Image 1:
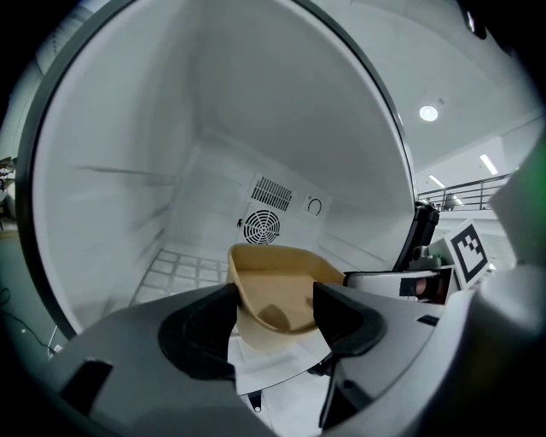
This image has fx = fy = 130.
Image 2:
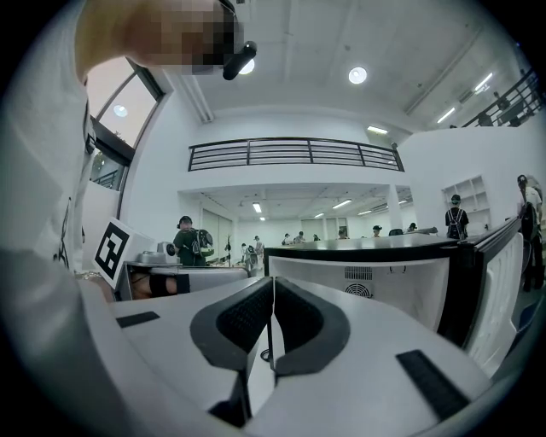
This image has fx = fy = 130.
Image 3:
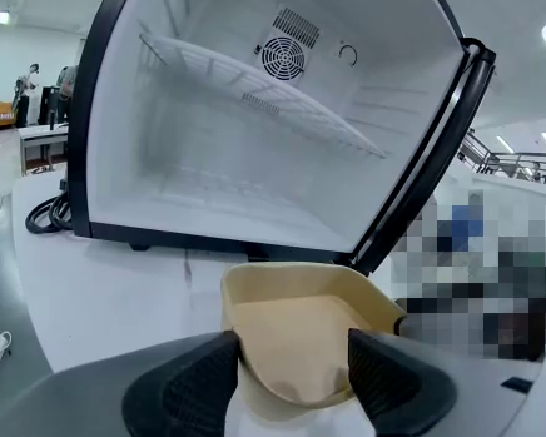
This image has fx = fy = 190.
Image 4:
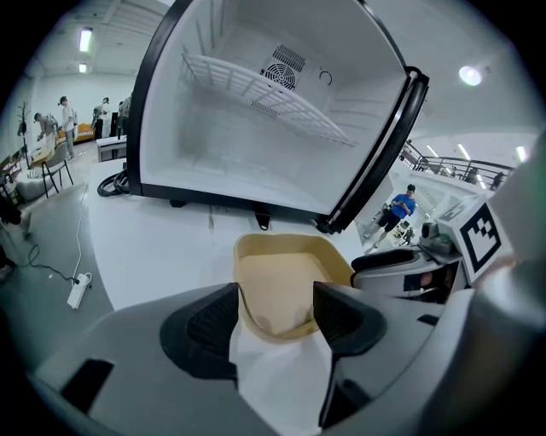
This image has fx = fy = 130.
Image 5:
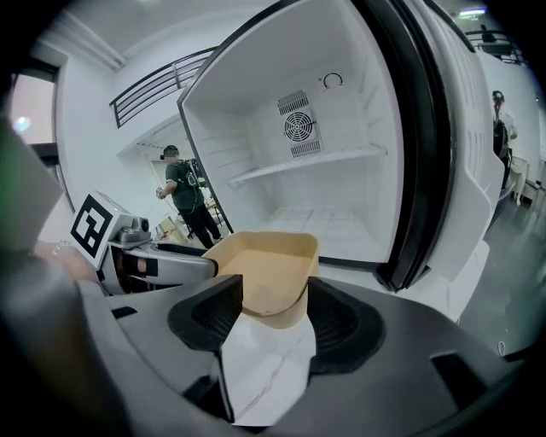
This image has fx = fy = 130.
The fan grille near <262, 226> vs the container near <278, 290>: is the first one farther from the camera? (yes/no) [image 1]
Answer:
yes
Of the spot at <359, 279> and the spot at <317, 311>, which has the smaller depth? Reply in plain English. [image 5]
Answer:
Between the spot at <359, 279> and the spot at <317, 311>, the lens is nearest to the spot at <317, 311>.
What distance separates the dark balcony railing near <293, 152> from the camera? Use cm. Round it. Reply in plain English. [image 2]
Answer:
Along the camera's viewing axis, the dark balcony railing near <293, 152> is 299 centimeters out.
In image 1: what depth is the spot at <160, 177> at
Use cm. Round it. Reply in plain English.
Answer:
Along the camera's viewing axis, the spot at <160, 177> is 11 centimeters out.
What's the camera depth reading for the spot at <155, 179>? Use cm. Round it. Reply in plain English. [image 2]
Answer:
Judging by eye, the spot at <155, 179> is 194 centimeters from the camera.
